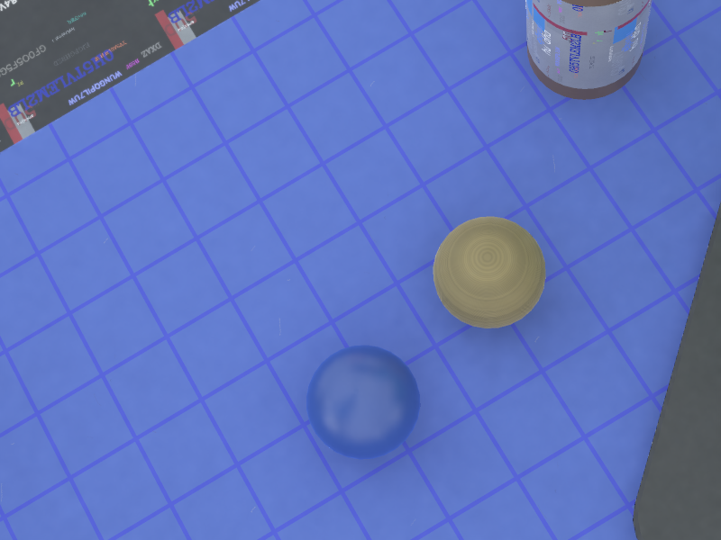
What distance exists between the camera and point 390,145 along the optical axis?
75.7 centimetres

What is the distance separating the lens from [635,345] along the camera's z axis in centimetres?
71.1

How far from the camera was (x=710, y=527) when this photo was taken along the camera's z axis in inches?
26.49

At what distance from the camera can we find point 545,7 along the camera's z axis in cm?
66.5

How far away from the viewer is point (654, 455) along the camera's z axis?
68.5cm

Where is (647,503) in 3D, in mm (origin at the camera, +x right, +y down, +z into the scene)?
(140, 114, 679)

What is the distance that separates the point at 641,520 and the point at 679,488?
2.5 centimetres

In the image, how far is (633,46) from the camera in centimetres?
70.5

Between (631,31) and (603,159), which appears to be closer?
(631,31)

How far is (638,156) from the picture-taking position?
2.421 feet

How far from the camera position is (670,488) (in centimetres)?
68.0

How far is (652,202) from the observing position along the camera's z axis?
730mm

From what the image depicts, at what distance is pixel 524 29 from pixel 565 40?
8.4 cm

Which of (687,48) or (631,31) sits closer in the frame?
(631,31)

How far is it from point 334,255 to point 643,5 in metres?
0.206

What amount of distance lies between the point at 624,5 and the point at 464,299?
0.521 feet

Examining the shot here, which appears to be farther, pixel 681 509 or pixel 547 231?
pixel 547 231

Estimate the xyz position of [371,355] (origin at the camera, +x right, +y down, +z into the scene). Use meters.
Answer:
(0.005, 0.042, 0.677)

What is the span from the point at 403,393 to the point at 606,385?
0.111m

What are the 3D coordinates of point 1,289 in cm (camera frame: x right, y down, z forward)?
(-19.7, 1.1, 76.2)

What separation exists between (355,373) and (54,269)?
0.197 metres
